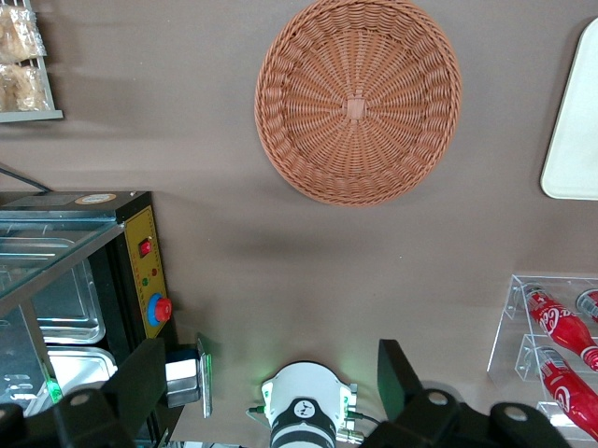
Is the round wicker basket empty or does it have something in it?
Empty
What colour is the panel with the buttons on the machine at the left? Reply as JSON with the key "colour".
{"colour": "yellow"}
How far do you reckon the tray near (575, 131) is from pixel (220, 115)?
55.7 cm
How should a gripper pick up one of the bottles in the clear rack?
Grip it gently but firmly around the body and lift it clear of the rack
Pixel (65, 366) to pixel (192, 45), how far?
60.0 cm
